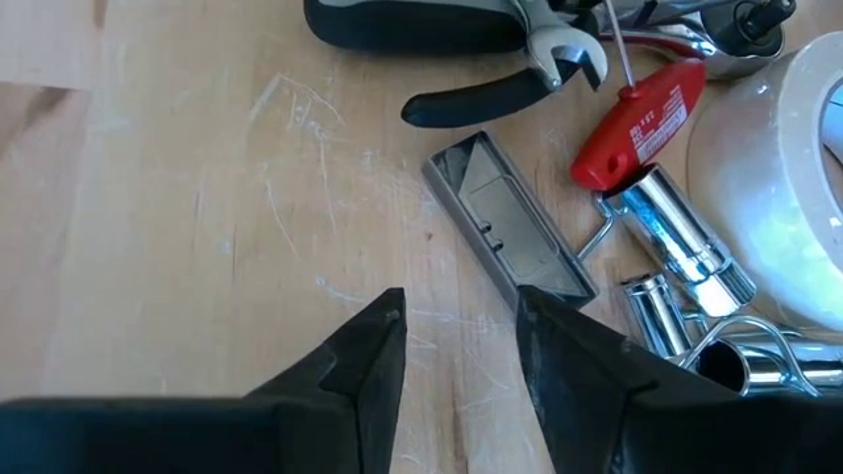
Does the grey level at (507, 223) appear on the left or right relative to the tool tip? right
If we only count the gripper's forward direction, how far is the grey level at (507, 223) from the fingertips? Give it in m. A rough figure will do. 0.03 m
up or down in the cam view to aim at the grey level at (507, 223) up
